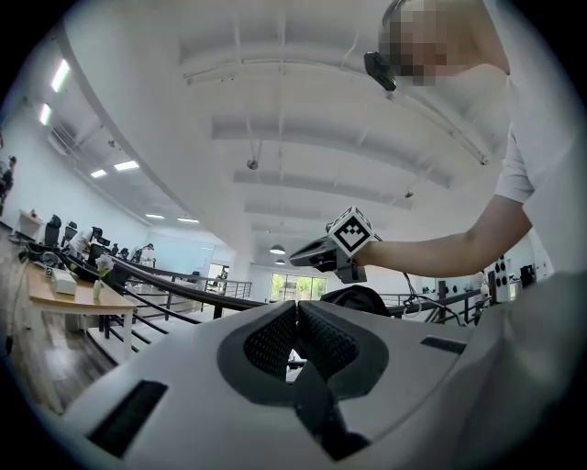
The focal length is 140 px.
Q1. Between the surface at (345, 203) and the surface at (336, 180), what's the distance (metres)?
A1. about 1.139 m

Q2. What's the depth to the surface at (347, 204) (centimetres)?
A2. about 426.8 cm

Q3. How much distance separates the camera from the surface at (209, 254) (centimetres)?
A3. about 550.2 cm

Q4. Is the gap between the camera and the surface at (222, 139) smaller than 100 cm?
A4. no

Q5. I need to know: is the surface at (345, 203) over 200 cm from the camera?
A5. yes

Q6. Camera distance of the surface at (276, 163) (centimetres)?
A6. about 309.0 cm

